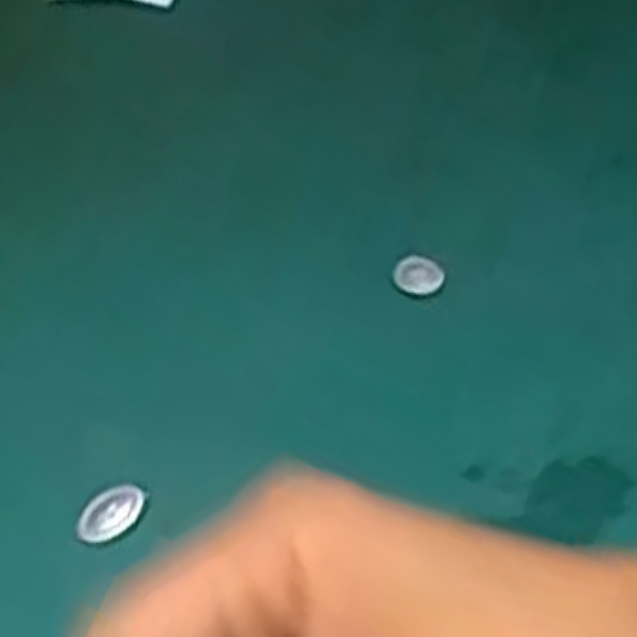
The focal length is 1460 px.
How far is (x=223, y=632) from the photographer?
24.0 cm

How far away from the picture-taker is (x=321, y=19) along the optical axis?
62.3 centimetres

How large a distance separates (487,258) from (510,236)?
0.013 metres

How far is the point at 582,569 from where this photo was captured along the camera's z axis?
251 millimetres

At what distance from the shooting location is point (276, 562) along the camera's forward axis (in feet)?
0.792

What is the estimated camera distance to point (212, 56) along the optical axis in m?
0.615

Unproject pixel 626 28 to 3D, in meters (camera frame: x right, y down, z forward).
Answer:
(0.136, -0.128, 0.643)

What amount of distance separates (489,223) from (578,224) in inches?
1.50

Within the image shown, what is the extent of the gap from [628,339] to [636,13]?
265 mm

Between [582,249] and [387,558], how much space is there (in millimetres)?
253

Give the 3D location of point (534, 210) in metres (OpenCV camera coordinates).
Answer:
(0.075, -0.038, 0.507)

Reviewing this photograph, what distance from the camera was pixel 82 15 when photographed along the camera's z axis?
2.075 feet

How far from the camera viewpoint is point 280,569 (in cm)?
24.1

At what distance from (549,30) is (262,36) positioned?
130 mm

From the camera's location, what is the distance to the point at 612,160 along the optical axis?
0.524 m

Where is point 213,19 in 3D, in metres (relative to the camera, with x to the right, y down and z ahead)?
(-0.044, -0.126, 0.628)

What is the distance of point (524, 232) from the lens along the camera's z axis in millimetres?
495
